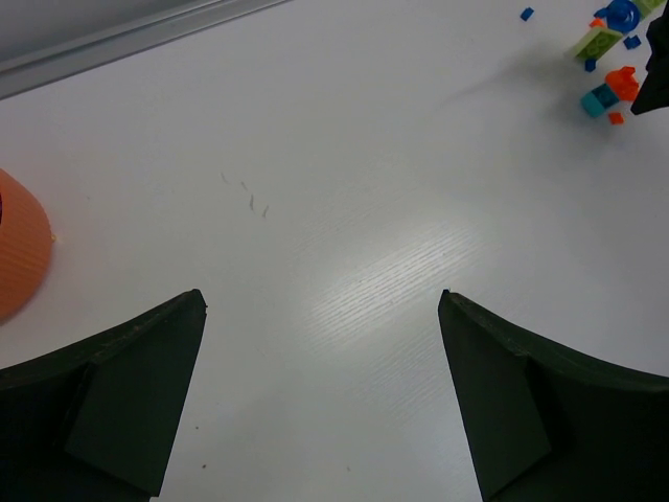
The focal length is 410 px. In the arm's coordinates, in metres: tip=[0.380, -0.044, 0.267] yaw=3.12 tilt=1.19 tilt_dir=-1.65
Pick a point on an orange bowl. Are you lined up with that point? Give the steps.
Orange bowl: pixel (26, 241)
Where the gripper would land if it went straight down: (297, 355)
Error right in the image ≈ -0.220 m
Error up in the image ≈ 0.084 m
Image right, in the arm's axes = (cos(yaw), sin(yaw)) = (cos(3.12), sin(3.12)) = (-1.000, 0.022)
Image up, in the arm's axes = (-sin(yaw), cos(yaw)) = (-0.022, -1.000)
Move = error right · image right + error up · image up = -0.220 · (-1.000, 0.022) + 0.084 · (-0.022, -1.000) = (0.218, -0.089) m
Target = tip + move = (0.380, -0.044) + (0.218, -0.089) = (0.598, -0.133) m
Length of the move = √(0.218² + (-0.089)²) = 0.235 m
Lined up (within 0.02 m)? 0.235 ≥ 0.02, so no
